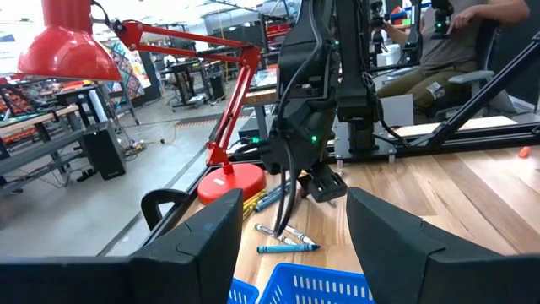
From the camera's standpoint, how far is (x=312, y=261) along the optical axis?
370mm

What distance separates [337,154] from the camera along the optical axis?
1.992ft

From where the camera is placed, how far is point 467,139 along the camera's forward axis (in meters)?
0.562

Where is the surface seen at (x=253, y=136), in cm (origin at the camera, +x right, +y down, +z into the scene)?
(-14.3, -14.1, 215.2)

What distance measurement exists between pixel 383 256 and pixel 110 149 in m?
3.579

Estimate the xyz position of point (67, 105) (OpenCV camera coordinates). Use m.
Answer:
(-2.517, -0.597, 3.340)

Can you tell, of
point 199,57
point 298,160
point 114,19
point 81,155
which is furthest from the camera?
point 81,155

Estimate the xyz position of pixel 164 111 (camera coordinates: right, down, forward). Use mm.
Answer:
(-2227, -885, 5690)

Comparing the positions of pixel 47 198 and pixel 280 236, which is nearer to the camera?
pixel 280 236

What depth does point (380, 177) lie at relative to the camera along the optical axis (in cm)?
53.1

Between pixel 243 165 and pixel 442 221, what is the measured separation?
405 millimetres

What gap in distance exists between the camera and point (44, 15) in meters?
0.353

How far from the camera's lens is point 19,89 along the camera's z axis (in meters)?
3.332

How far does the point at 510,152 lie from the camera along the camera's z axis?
522 mm

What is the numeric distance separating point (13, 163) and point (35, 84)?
1.424 metres

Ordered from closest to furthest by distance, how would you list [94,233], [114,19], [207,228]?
[207,228] → [114,19] → [94,233]

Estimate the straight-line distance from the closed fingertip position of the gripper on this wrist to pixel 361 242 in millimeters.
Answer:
29

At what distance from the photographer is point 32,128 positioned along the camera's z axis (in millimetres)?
3343

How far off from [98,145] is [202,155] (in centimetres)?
116.2

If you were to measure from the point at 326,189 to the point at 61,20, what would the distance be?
0.427m

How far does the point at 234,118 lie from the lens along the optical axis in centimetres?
58.5

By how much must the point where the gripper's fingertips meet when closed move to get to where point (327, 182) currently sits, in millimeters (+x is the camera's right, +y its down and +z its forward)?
(76, 24, 309)

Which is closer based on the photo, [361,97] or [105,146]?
[361,97]

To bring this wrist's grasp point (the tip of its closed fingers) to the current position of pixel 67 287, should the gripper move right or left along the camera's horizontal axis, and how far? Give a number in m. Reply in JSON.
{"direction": "left", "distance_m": 0.037}

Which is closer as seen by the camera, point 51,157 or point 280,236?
point 280,236

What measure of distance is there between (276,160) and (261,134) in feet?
4.378

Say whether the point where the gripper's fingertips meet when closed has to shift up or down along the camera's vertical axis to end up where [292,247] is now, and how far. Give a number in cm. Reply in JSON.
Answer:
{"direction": "down", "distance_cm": 11.5}
